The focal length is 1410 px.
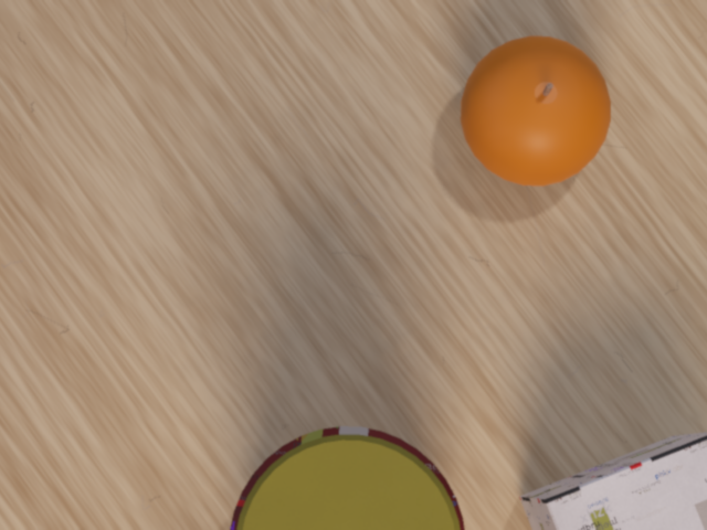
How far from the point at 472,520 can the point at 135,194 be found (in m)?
0.197

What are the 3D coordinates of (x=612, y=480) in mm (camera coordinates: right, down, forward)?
(95, 79, 515)

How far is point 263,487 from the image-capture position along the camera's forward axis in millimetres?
460

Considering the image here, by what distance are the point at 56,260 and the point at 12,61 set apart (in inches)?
3.51

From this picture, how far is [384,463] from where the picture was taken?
462 mm

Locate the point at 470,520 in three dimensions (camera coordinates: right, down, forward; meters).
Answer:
(0.048, 0.105, 0.581)

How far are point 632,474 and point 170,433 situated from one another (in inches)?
7.50

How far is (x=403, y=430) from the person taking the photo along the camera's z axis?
1.923 feet

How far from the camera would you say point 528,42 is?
1.847ft

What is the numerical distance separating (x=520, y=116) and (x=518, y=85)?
0.49 inches

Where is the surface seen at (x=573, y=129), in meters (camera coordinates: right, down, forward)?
(0.086, -0.053, 0.553)

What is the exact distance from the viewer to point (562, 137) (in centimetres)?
55.2

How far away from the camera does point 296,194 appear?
0.600 m

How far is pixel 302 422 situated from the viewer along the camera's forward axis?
58.6 centimetres

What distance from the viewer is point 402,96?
1.992ft

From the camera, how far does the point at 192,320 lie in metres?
0.591

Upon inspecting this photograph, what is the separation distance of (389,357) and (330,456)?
0.434ft
